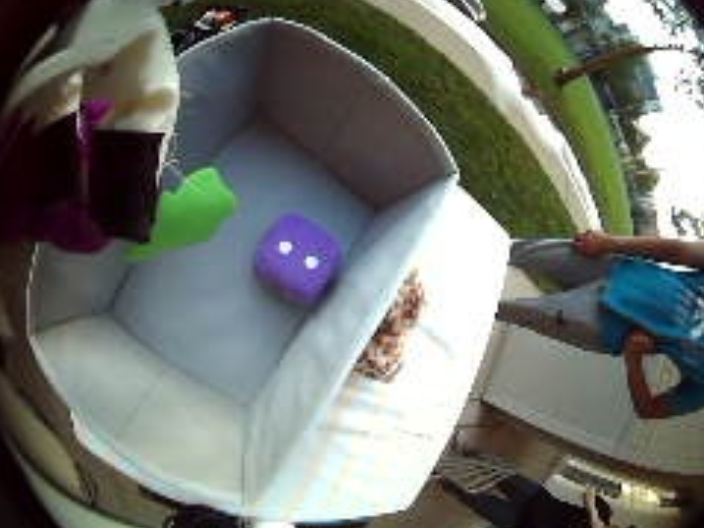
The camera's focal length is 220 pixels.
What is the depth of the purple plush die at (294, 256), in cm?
20.6
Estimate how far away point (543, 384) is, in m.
1.207
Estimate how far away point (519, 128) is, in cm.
196.9
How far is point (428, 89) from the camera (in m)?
1.352
